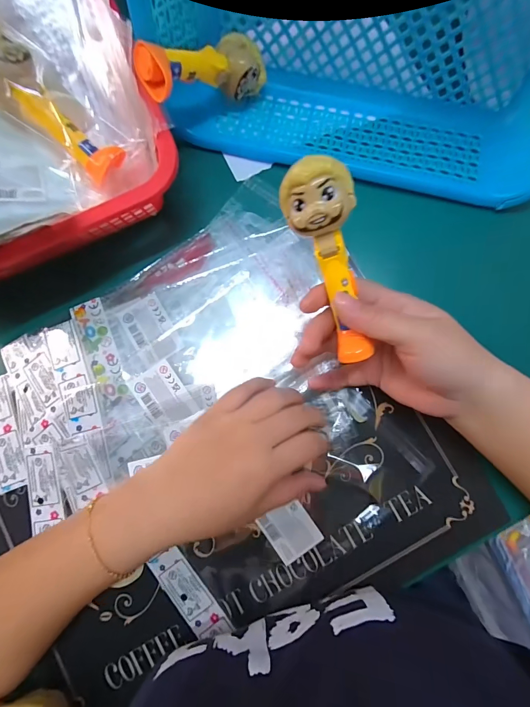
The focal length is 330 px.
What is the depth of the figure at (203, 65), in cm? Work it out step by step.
Endpoints: (136, 75), (264, 64)
Physical span: about 10.8 cm
Apparent span = sqrt((264 - 136)^2 + (75 - 64)^2) = 128 px
Depth = focal length * physical span / apparent span = 330 * 10.8 / 128 = 27.8 cm
